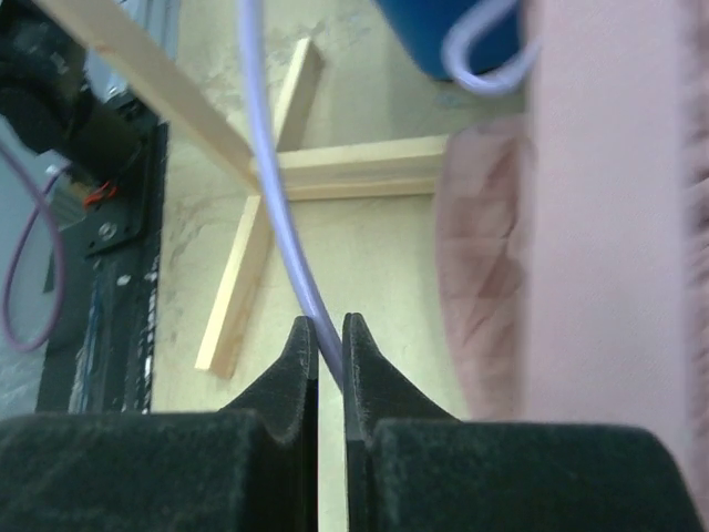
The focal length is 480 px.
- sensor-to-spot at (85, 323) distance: 38 centimetres
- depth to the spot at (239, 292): 31 centimetres
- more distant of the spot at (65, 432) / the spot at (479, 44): the spot at (479, 44)
